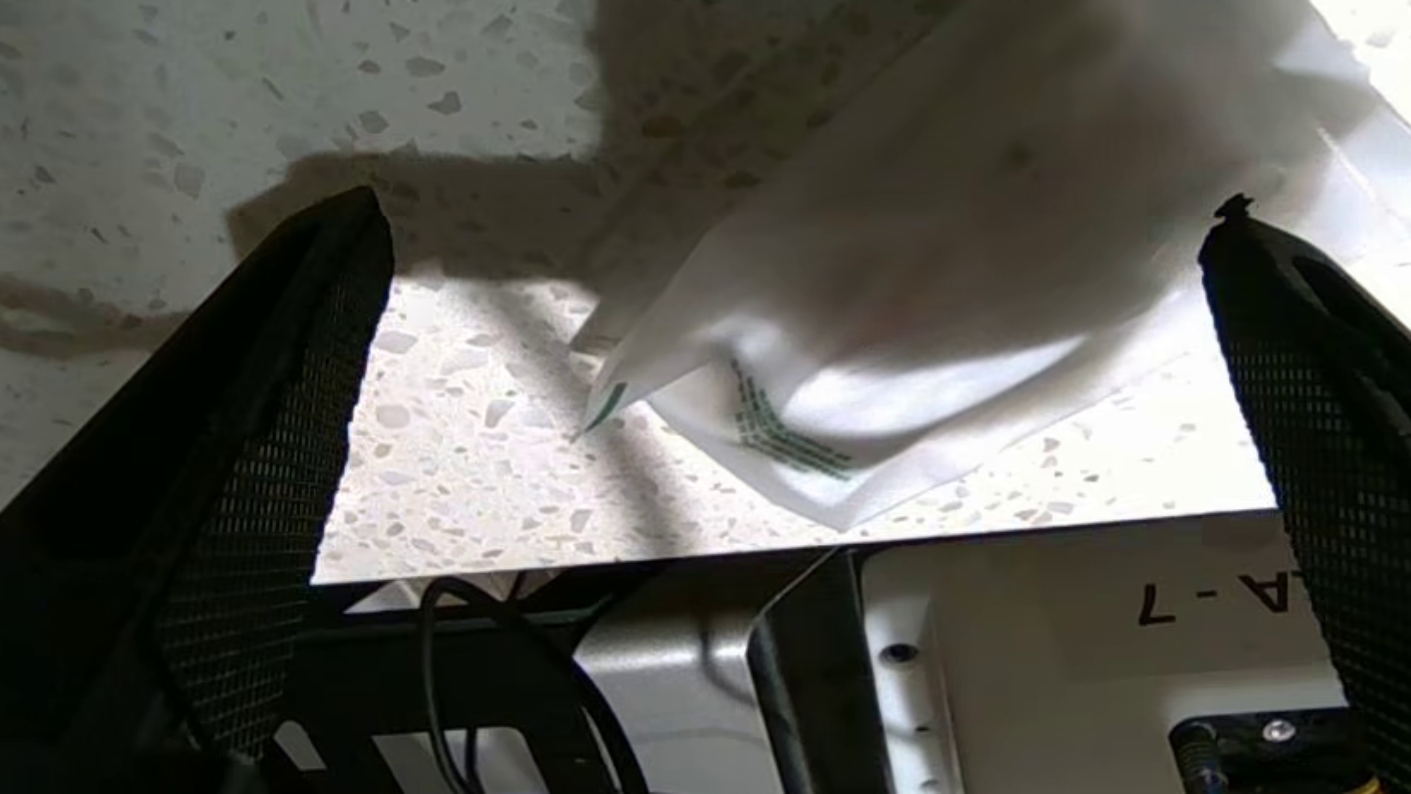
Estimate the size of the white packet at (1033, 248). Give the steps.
Physical size ≈ 10.0 cm
Opposite edges: (759, 490), (1308, 7)
Apparent size = √((1308 - 759)² + (490 - 7)²) = 731 px
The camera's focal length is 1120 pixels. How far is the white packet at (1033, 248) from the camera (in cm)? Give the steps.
Distance = focal length · physical size / apparent size = 1120 · 10.0 / 731 = 15.3 cm
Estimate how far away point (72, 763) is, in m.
0.06
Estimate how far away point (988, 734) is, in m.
0.27
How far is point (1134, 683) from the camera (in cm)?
27.0
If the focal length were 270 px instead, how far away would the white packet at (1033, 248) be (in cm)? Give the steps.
Distance = focal length · physical size / apparent size = 270 · 10.0 / 731 = 3.7 cm
